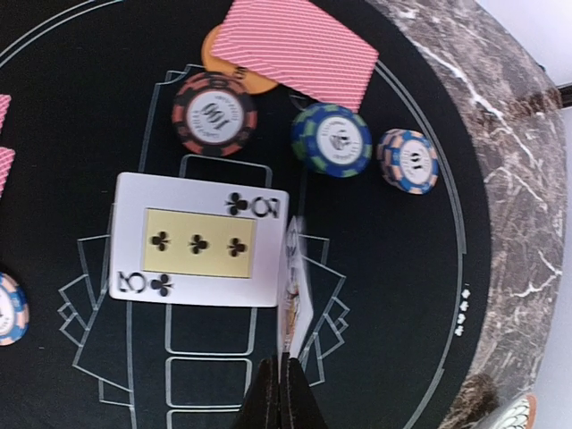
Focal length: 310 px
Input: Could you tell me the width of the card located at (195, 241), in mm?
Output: roughly 62 mm
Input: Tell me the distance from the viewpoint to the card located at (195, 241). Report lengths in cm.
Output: roughly 15 cm
